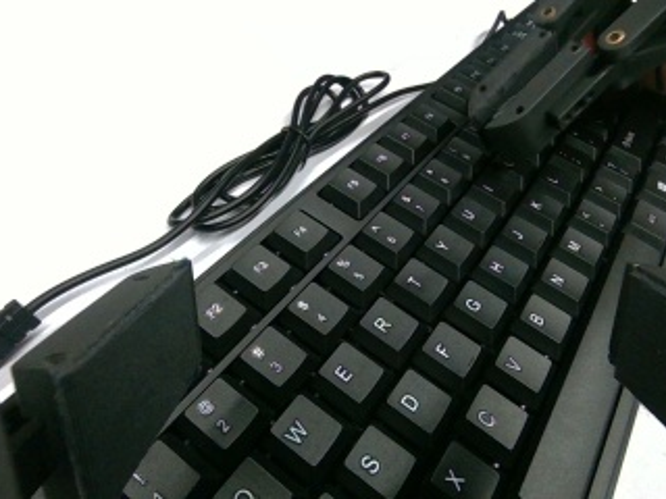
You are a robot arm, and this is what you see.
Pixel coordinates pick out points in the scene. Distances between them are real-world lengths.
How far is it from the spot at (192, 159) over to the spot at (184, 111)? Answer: 3.5 centimetres
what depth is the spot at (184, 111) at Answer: 22.0 centimetres
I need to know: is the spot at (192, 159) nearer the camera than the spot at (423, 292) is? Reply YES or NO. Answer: NO
